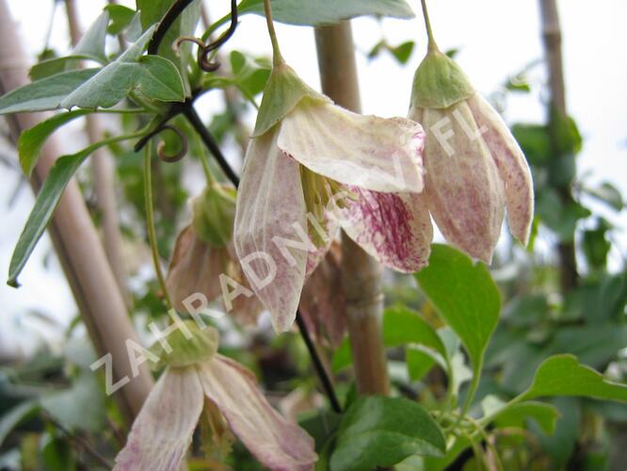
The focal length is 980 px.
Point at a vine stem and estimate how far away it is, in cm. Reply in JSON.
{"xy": [152, 222], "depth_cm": 26.4}
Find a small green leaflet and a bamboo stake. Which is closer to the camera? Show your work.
Small green leaflet: pixel (48, 205), depth ≈ 23.2 cm
Bamboo stake: pixel (352, 253), depth ≈ 27.6 cm
Compare the depths: 23.2 < 27.6
Answer: small green leaflet
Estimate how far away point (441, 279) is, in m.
0.275
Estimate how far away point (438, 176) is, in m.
0.218
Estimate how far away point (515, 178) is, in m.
0.222
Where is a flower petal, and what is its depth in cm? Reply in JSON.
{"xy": [267, 224], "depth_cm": 20.9}
